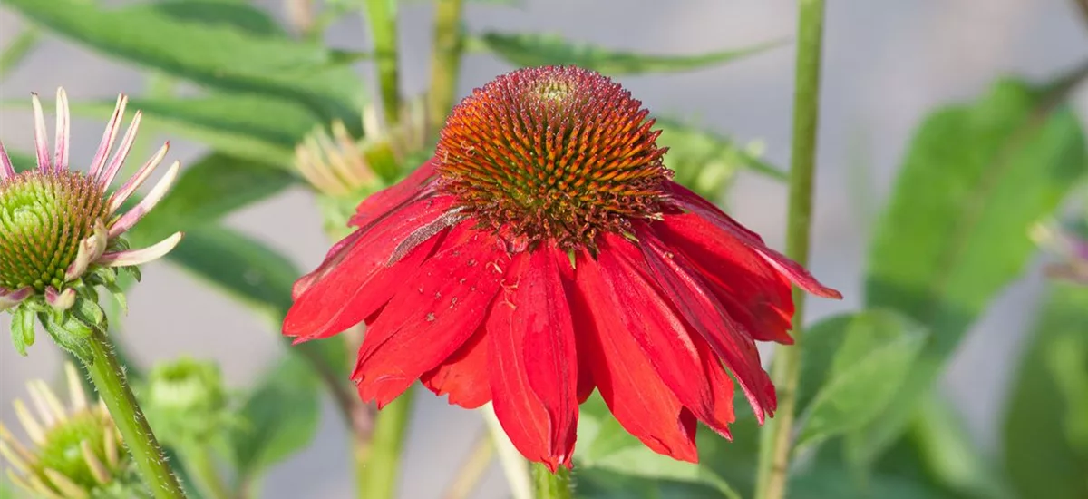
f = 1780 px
Side to side, the width of the drooping red petal at (535, 359) is about 1.2 cm.
Measured from the camera, the drooping red petal at (535, 359) is 25.1 cm away.
